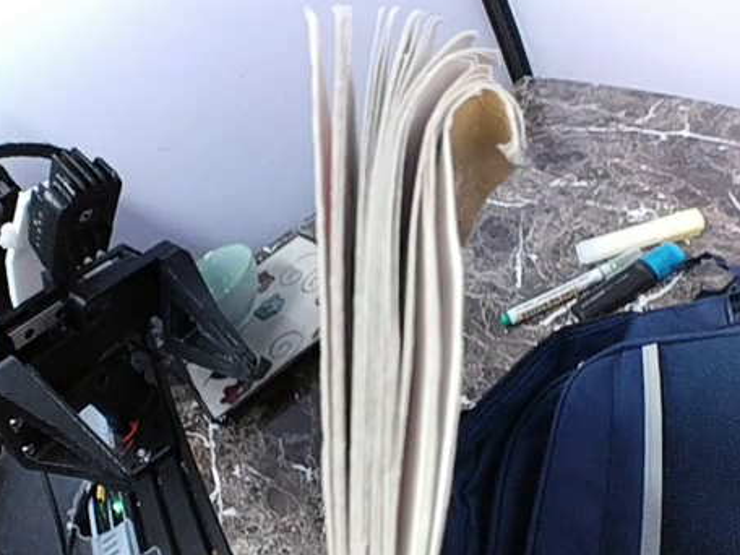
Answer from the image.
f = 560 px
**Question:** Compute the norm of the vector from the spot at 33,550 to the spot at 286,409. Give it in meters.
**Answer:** 0.319 m

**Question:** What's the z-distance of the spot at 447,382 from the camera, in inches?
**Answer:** 2.8 in

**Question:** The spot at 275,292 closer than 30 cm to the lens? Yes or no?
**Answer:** No

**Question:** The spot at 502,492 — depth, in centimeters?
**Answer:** 26.8 cm

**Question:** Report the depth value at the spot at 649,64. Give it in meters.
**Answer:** 0.664 m

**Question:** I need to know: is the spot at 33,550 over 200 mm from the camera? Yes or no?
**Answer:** Yes

